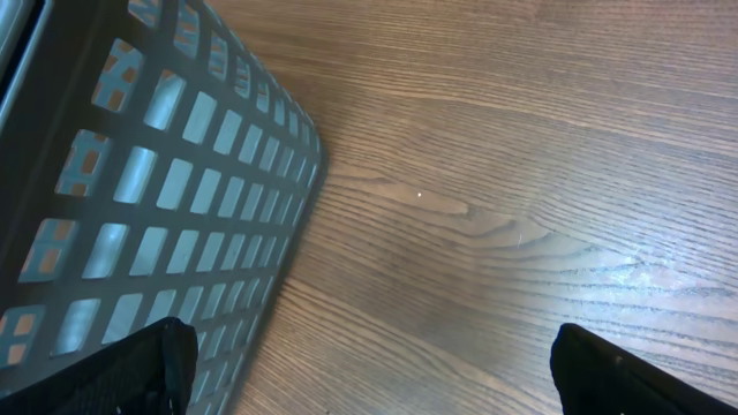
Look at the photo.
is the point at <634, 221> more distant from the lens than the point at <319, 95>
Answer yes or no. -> no
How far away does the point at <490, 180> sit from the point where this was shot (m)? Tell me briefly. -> Around 0.320 m.
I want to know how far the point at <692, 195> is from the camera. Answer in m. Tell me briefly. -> The camera is 0.270 m from the point at <692, 195>.
